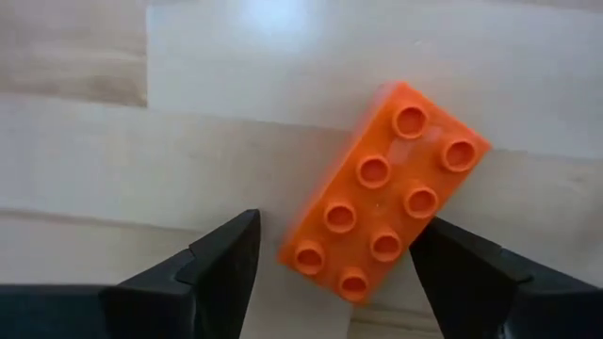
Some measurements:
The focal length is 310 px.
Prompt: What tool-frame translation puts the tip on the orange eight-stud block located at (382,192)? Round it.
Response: 0 in right, then 1 in up, then 1 in back

